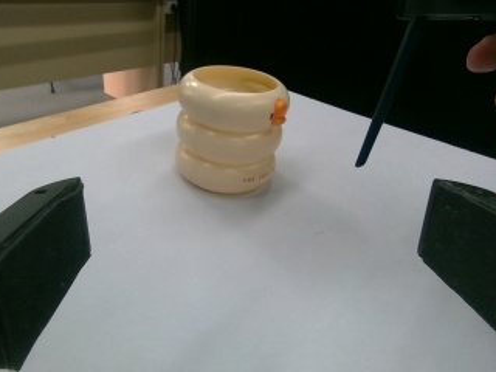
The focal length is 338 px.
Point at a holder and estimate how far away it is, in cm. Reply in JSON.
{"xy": [229, 129], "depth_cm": 28.5}
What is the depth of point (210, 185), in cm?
31.9
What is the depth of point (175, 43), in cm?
191.7
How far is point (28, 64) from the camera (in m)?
1.45
